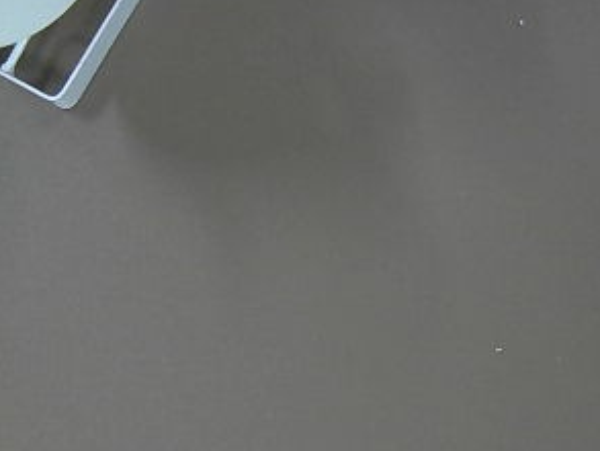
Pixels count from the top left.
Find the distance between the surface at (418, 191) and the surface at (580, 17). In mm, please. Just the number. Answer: 99
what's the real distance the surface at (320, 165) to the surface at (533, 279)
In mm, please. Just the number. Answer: 98
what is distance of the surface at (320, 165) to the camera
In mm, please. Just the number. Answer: 390
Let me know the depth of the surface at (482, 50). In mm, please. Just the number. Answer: 387
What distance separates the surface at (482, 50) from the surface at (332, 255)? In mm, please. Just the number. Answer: 104
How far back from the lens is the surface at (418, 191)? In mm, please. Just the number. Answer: 383
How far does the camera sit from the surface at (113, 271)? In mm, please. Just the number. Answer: 397
